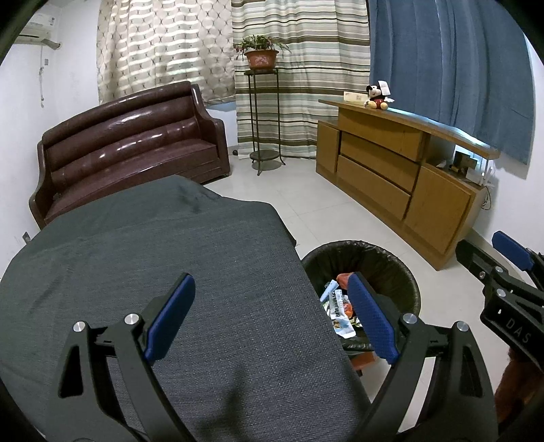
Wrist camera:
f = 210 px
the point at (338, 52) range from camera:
1.368 metres
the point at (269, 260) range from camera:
0.257 metres
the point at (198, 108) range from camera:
1.779 metres
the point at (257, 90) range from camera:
1.753 metres
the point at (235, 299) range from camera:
0.214 metres
